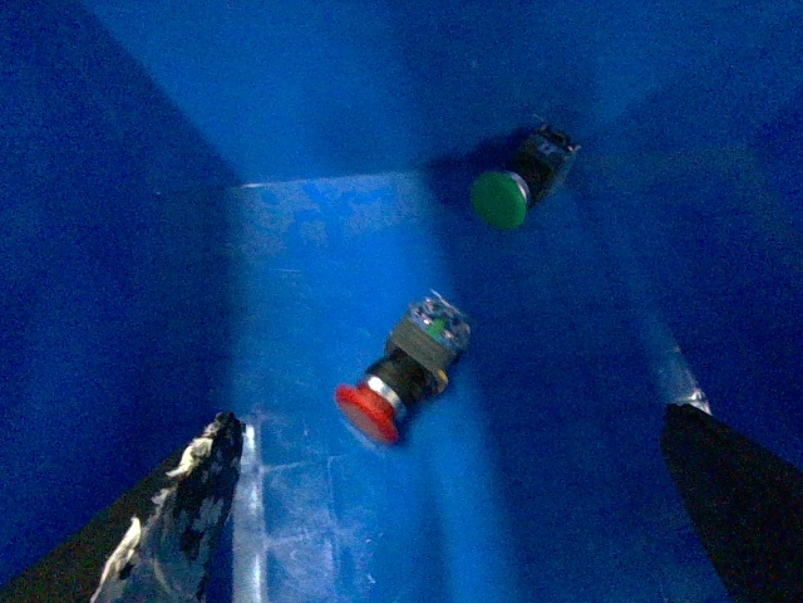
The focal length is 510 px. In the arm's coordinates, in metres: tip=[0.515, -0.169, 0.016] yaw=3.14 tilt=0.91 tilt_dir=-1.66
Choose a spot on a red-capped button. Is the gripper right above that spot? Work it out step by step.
Red-capped button: at (404, 369)
Going straight down, the gripper lands at: (400, 478)
Offset right in the image ≈ 0.001 m
Offset up in the image ≈ 0.047 m
Image right, in the arm's axes = (cos(yaw), sin(yaw)) = (cos(3.14), sin(3.14)) = (-1.000, 0.002)
Image up, in the arm's axes = (-sin(yaw), cos(yaw)) = (-0.002, -1.000)
Move = offset right * image right + offset up * image up = 0.001 * (-1.000, 0.002) + 0.047 * (-0.002, -1.000) = (-0.001, -0.047) m
New position = tip + move = (0.515, -0.169) + (-0.001, -0.047) = (0.514, -0.216) m
Length of the move = sqrt((-0.001)^2 + (-0.047)^2) = 0.047 m
Lined up (within 0.02 m)? 0.047 >= 0.02, so no
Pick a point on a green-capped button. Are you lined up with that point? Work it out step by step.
Green-capped button: at (502, 200)
Going straight down, the gripper lands at: (400, 478)
Offset right in the image ≈ 0.060 m
Offset up in the image ≈ 0.149 m
Image right, in the arm's axes = (cos(yaw), sin(yaw)) = (cos(3.14), sin(3.14)) = (-1.000, 0.002)
Image up, in the arm's axes = (-sin(yaw), cos(yaw)) = (-0.002, -1.000)
Move = offset right * image right + offset up * image up = 0.060 * (-1.000, 0.002) + 0.149 * (-0.002, -1.000) = (-0.060, -0.149) m
New position = tip + move = (0.515, -0.169) + (-0.060, -0.149) = (0.455, -0.318) m
Length of the move = sqrt((-0.060)^2 + (-0.149)^2) = 0.161 m
Lined up (within 0.02 m)? 0.161 >= 0.02, so no
